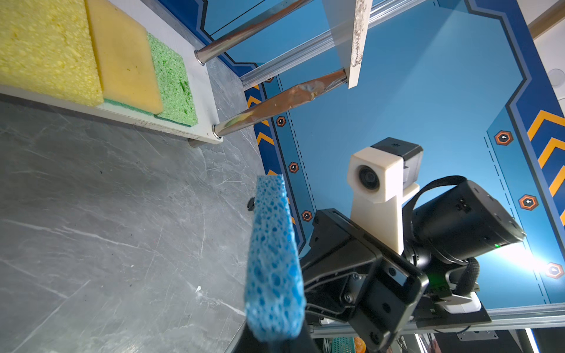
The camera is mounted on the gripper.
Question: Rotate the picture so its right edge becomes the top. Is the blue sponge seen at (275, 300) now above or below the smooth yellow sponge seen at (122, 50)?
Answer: above

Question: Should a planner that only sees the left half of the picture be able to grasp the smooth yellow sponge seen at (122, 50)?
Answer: yes

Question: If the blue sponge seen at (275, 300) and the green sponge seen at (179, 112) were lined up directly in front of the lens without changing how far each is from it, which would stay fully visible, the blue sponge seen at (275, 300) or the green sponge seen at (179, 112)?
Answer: the blue sponge

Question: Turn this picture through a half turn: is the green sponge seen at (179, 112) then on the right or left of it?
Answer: right

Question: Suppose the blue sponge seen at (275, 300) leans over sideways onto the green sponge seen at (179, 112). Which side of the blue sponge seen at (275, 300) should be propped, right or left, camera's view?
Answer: left

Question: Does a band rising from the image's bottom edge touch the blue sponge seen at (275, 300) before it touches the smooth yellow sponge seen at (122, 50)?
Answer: yes

